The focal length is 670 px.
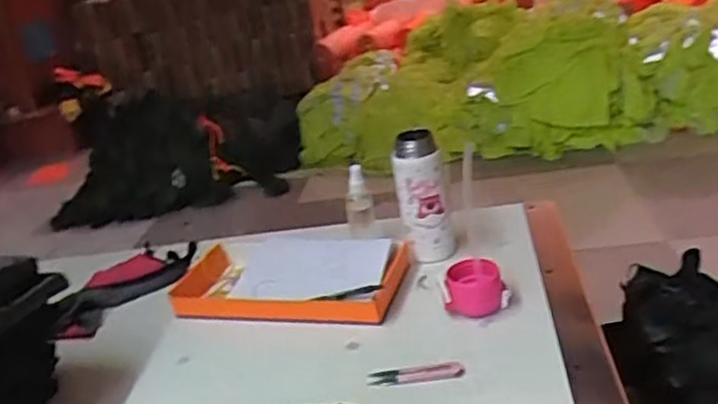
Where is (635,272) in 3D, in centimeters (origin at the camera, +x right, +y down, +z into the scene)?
(54.6, 14.0, 132.2)

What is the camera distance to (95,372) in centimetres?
83.3

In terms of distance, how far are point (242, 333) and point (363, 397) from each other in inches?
8.65

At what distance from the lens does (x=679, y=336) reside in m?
1.194

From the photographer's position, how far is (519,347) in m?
0.754

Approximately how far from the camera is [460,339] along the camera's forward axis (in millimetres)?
758

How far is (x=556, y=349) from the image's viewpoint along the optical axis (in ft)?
2.476

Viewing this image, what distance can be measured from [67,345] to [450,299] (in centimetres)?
50.7

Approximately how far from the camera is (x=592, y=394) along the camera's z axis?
0.945 meters

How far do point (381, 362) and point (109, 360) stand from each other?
13.99 inches

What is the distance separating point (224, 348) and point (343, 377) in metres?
0.180

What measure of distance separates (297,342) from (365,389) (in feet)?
0.449

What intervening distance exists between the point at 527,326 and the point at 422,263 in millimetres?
206

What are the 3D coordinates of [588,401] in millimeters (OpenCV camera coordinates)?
(318, 276, 924)

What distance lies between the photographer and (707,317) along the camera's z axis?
121.6 cm

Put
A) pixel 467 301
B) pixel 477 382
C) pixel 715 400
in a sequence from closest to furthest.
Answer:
1. pixel 477 382
2. pixel 467 301
3. pixel 715 400

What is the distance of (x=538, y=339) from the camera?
0.762m

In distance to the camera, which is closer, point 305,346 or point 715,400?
point 305,346

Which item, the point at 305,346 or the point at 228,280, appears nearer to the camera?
the point at 305,346

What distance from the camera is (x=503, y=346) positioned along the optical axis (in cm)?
75.3

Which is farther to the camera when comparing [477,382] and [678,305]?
[678,305]

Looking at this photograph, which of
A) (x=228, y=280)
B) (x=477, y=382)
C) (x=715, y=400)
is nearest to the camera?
(x=477, y=382)

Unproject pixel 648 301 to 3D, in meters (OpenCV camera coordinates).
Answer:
(0.534, 0.183, 1.236)
